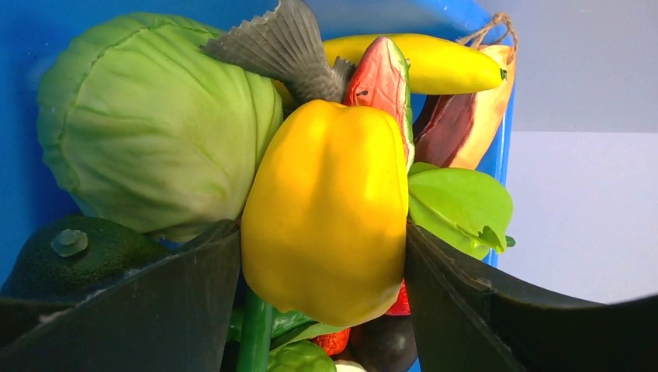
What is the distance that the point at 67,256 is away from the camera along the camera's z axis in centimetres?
9.0

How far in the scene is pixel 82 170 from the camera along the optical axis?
0.109 m

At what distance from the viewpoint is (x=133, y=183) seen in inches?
4.36

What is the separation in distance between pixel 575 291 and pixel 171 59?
1.363 feet

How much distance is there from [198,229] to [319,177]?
0.161ft

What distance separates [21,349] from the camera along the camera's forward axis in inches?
1.61

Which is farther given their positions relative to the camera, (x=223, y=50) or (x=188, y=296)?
(x=223, y=50)

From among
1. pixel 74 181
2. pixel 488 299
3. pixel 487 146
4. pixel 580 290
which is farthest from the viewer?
pixel 580 290

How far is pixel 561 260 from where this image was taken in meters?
0.354

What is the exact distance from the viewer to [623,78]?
26.5 centimetres

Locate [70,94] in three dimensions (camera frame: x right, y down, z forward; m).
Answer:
(-0.081, -0.029, 0.105)

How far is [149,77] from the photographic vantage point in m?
0.111

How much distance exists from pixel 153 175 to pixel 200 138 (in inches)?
0.79

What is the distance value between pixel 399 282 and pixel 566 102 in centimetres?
29.5

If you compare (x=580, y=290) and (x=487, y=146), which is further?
(x=580, y=290)

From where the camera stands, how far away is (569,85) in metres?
0.288

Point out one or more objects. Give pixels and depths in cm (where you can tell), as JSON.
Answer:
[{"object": "green cabbage", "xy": [156, 123], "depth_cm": 11.0}, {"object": "dark avocado", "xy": [69, 252], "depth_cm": 9.0}, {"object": "yellow pepper", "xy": [330, 194], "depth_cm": 11.6}, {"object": "banana", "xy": [420, 62], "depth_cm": 17.9}, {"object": "tub", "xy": [24, 47]}]

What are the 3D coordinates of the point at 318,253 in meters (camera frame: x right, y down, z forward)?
(-0.003, 0.025, 0.119)
